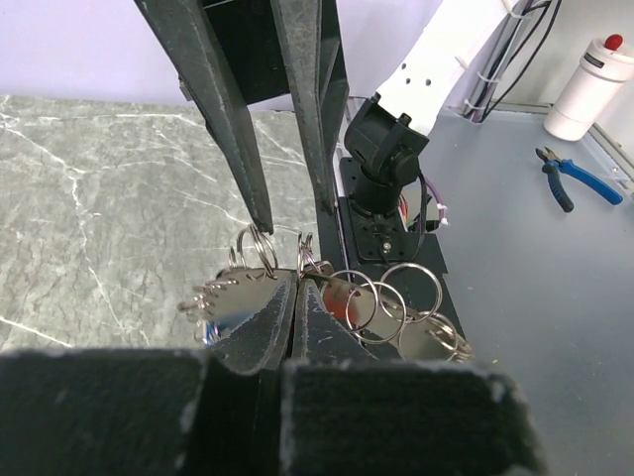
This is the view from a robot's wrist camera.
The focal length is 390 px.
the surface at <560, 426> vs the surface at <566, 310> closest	the surface at <560, 426>
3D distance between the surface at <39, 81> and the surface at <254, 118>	37.3 cm
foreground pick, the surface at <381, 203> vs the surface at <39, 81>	the surface at <381, 203>
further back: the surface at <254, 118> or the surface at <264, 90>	the surface at <254, 118>
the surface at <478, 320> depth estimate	44.4 cm
